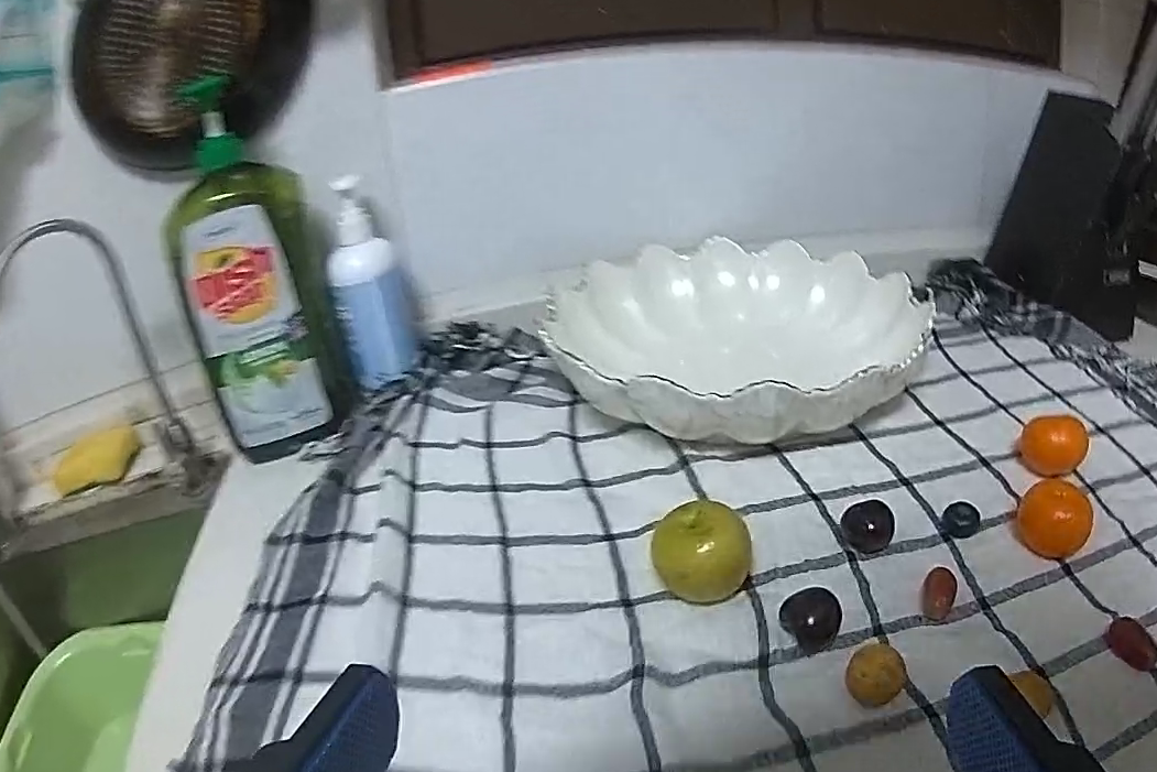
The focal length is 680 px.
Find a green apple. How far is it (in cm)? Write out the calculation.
Position in the image: (700, 547)
Edge pixels: (671, 511), (735, 591)
Span in pixels = sqrt((735 - 671)^2 + (591 - 511)^2) = 102 px
True span ≈ 4.8 cm
Depth = focal length * true span / span in pixels = 680 * 4.8 / 102 = 32.0 cm
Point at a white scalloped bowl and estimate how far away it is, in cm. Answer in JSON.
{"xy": [712, 344], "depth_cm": 54.8}
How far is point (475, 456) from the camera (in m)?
0.45
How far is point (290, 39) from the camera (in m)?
0.37
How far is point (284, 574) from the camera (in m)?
0.35
